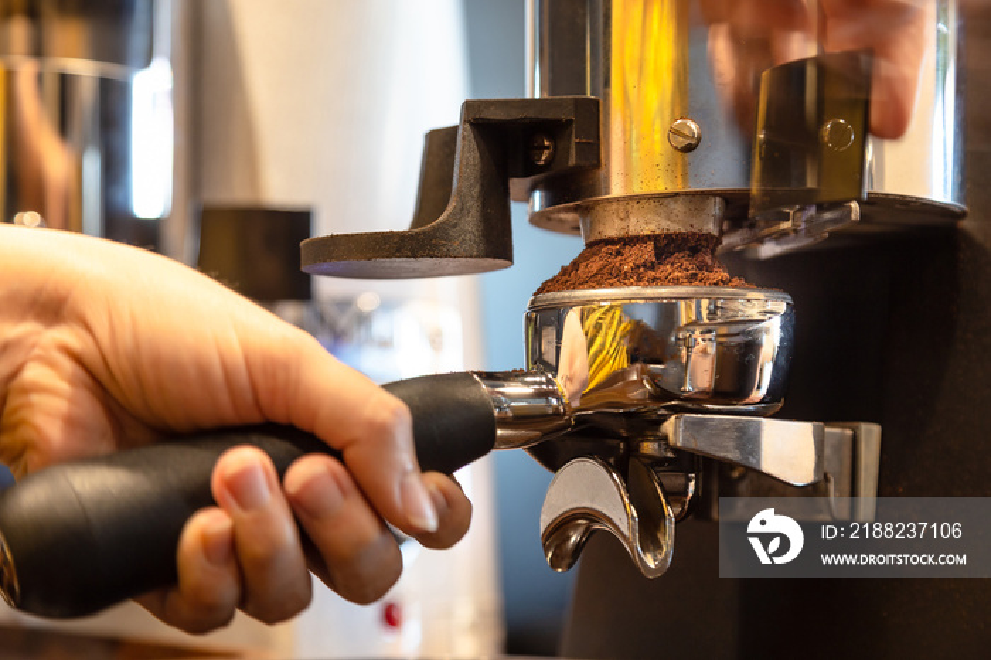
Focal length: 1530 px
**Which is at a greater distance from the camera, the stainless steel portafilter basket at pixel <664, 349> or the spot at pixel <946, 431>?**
The spot at pixel <946, 431>

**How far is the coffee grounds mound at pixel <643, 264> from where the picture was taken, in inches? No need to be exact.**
~16 inches

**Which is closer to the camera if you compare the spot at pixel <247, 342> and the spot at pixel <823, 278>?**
The spot at pixel <247, 342>

